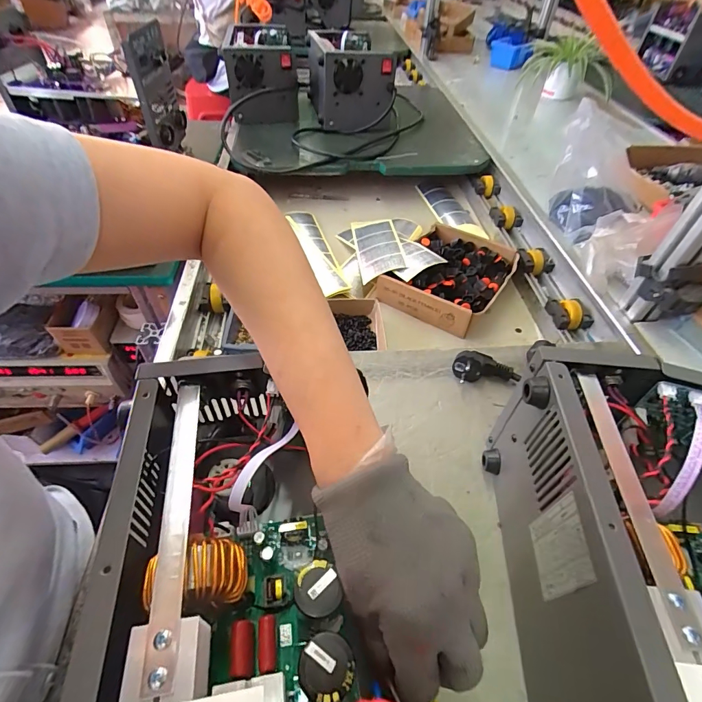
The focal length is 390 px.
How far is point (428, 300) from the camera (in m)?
0.673
